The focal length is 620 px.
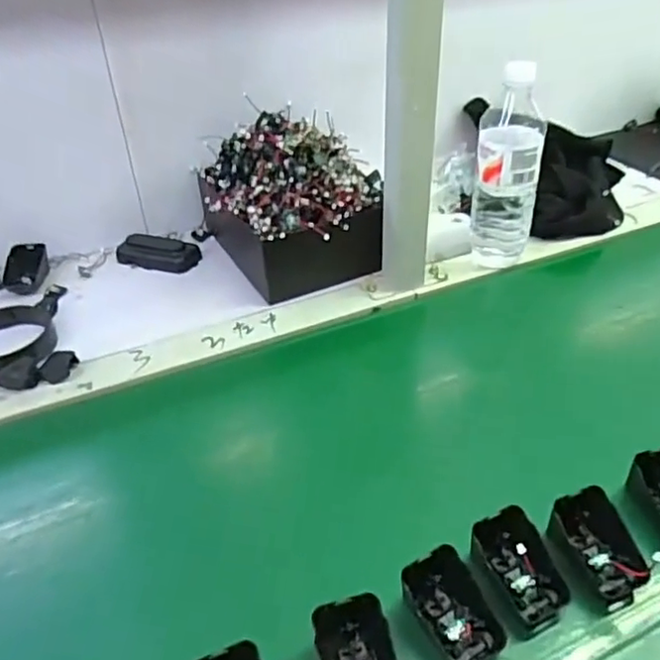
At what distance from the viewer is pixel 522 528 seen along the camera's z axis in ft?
1.397

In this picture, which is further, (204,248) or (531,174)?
(204,248)

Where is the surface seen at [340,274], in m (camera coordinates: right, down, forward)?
(0.012, -0.064, 0.702)

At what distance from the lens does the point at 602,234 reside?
2.566 feet

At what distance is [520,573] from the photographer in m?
0.423

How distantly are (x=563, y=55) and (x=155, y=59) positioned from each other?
2.563 ft

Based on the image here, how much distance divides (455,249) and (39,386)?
502 millimetres

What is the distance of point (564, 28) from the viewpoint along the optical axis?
1.123 metres

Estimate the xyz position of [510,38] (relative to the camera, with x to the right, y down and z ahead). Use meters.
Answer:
(0.342, -0.552, 1.165)

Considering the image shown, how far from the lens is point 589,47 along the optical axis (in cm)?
112.2

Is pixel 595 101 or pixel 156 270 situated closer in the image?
pixel 156 270

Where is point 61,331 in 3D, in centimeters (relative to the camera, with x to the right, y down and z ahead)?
(-28.9, 0.2, 66.3)

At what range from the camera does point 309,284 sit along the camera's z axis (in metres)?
0.692

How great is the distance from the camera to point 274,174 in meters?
0.705

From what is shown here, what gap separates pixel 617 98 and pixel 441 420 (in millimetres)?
725

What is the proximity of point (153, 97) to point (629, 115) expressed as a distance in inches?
34.34

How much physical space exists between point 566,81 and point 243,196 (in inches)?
31.08

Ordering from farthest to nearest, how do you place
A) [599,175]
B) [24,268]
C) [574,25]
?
[574,25]
[599,175]
[24,268]

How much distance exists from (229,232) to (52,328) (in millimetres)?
260

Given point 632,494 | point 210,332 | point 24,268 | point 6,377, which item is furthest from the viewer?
point 24,268

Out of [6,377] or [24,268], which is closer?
[6,377]

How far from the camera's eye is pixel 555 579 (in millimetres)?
409

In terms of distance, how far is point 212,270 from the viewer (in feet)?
2.553
